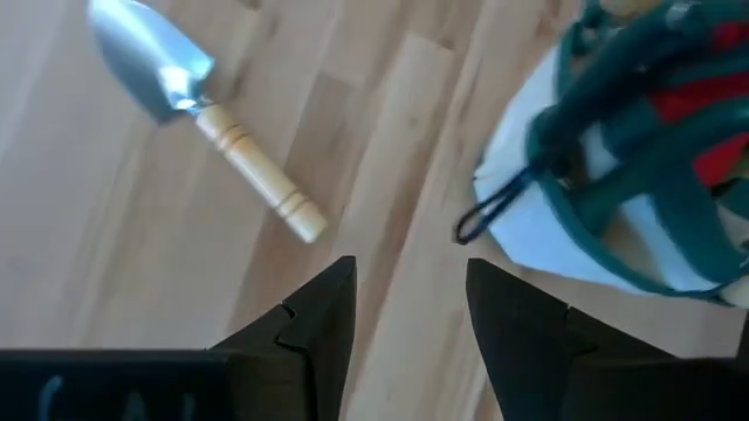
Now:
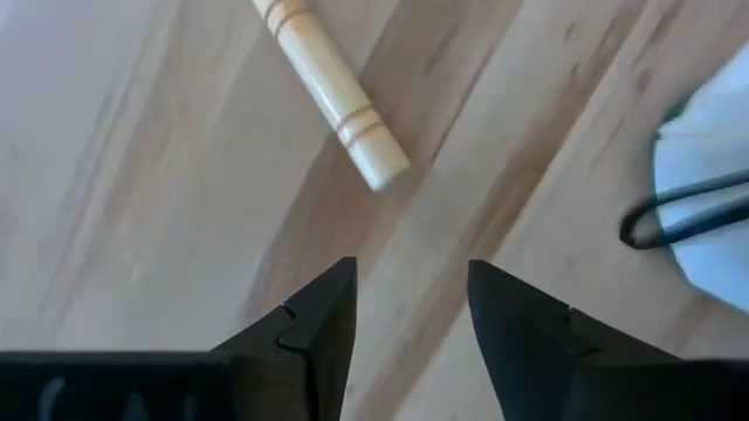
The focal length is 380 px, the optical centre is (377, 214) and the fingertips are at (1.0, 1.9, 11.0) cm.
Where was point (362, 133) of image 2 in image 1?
[295, 209]
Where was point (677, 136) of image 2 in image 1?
[484, 176]
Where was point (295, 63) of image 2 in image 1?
[241, 170]
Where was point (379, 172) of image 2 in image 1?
[310, 231]
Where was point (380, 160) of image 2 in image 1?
[310, 224]
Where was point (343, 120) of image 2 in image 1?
[281, 202]
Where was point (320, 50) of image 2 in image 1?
[258, 160]
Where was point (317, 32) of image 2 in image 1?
[255, 148]
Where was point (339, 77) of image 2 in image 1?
[275, 175]
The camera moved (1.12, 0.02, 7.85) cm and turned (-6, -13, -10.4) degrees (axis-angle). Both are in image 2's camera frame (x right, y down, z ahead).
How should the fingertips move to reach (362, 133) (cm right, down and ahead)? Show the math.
Same point in image 1: (295, 209)
Lens distortion: small
With the camera's turn undone = (295, 209) rotated by (6, 13, 10.4) degrees = (388, 163)
Disparity in y = 163 - 133 = 30 px
Pixels from centre = 163 - 214 = -51 px
Depth = (focal length · move down - pixels from centre · move ahead) / disparity = (380 · 0.02 - (-51) · 7.85) / 30 = (7.6 - (-400.35)) / 30 = 407.95 / 30 = 13.6 cm
Right of the camera = (x - centre x) · depth / focal length = (362 - 377) · 13.6 / 380 = -0.5 cm
Down from the camera = (y - centre y) · depth / focal length = (133 - 214) · 13.6 / 380 = -2.9 cm
Offset = (right, down, depth) - fingertips = (-0.5, -2.9, 13.6) - (1.0, 1.9, 11.0) = (-1.5, -4.8, 2.6) cm
Between the fingers? no
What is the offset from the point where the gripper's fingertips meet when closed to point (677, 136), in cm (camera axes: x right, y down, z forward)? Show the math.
Same point in image 1: (484, 176)
Lens distortion: small
With the camera's turn undone = (484, 176) rotated by (6, 13, 10.4) degrees = (597, 160)
Disparity in x = 597 - 677 = -80 px
Pixels from centre = 597 - 377 = 220 px
Depth = (focal length · move right - pixels from centre · move ahead) / disparity = (380 · 1.12 - 220 · 7.85) / (-80) = (425.6 - 1727) / (-80) = -1301.4 / (-80) = 16.3 cm
Right of the camera ≈ 13.1 cm
Down from the camera ≈ -3.4 cm
Offset = (right, down, depth) - fingertips = (13.1, -3.4, 16.3) - (1.0, 1.9, 11.0) = (12.1, -5.3, 5.3) cm
Between the fingers? no
